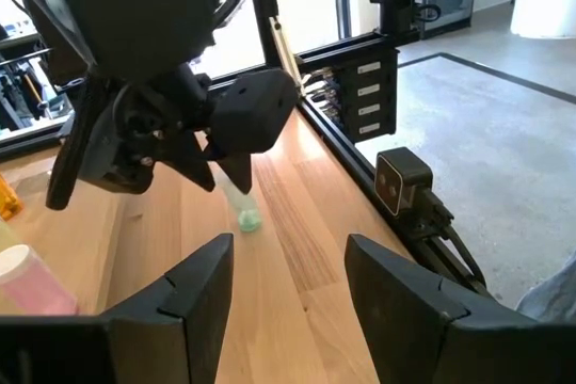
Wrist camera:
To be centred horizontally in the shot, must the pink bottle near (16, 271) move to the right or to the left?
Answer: right
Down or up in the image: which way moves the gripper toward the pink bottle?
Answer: down
